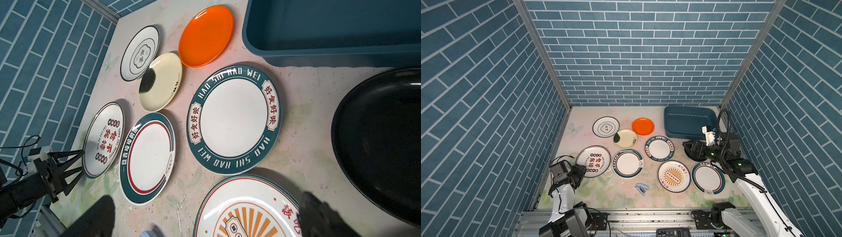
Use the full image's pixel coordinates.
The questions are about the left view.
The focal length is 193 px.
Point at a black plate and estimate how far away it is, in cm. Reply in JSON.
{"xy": [411, 145], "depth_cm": 20.3}
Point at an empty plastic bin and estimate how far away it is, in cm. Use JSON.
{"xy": [340, 56], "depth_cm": 22.0}
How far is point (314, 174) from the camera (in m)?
0.251
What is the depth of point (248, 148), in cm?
30.6
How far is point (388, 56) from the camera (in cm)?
19.8
